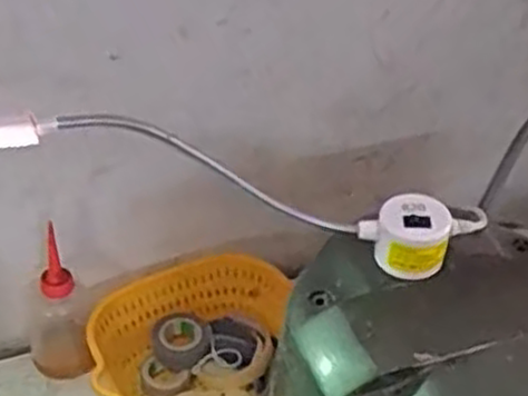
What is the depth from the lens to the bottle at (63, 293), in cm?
81.1
